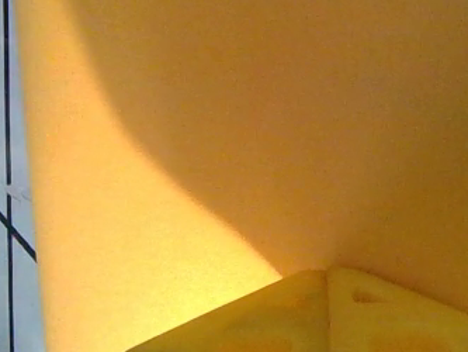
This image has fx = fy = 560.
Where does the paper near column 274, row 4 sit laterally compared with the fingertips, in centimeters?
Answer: 0.9 cm to the left, approximately.
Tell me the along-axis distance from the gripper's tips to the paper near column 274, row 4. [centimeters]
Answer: Approximately 2.1 cm.
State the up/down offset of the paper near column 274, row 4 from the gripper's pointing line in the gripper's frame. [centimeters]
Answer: Estimate: 4.4 cm up.
